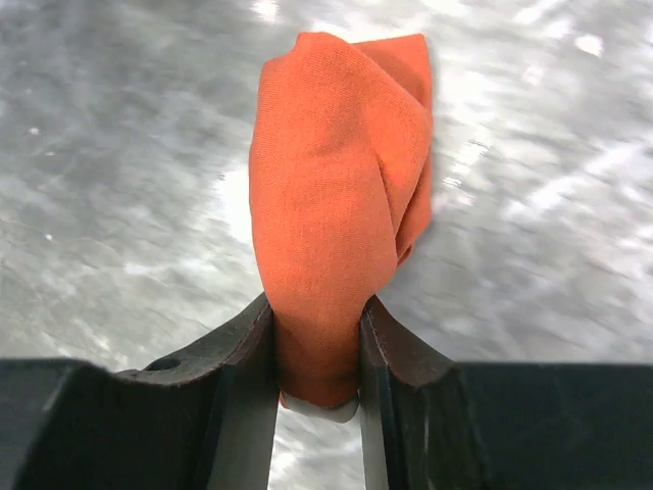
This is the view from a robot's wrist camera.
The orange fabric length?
9.9 cm
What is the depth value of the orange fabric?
10.5 cm
